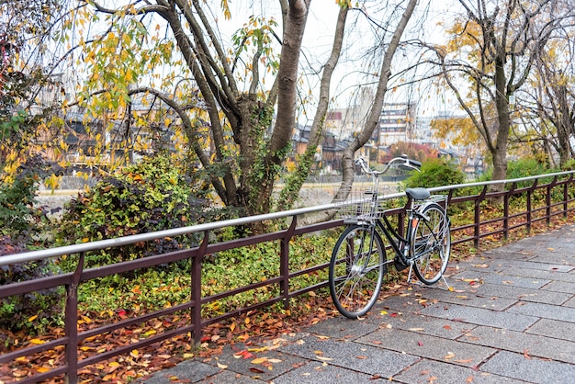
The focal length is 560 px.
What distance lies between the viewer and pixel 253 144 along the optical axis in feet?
27.2

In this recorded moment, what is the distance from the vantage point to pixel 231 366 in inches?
146

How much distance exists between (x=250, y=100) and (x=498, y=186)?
8.26 m

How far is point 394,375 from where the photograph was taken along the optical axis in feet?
11.5

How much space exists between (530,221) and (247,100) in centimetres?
499

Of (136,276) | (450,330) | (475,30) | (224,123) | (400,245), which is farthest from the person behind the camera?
(475,30)

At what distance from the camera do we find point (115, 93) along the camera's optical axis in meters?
5.61

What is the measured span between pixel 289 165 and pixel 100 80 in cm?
346

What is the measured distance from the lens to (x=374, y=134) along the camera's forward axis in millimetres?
11000

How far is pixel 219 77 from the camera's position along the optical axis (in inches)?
325

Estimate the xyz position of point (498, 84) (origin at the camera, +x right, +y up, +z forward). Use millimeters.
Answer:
(4881, 2478, 12852)

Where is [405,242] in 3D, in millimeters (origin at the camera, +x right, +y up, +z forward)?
(1138, -492, 5352)

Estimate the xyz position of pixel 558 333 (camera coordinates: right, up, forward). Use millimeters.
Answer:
(2086, -1091, 4266)

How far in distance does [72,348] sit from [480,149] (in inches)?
756

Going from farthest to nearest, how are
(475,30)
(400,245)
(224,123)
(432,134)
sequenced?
(432,134) → (475,30) → (224,123) → (400,245)

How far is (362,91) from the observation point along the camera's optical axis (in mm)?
10141

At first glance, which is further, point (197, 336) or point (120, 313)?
point (120, 313)

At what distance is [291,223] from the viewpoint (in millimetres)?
4664

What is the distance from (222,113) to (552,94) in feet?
35.3

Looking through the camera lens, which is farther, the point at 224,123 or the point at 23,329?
the point at 224,123

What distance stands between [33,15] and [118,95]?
1.75 m

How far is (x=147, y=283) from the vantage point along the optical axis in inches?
262

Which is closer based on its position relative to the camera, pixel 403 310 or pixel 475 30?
pixel 403 310
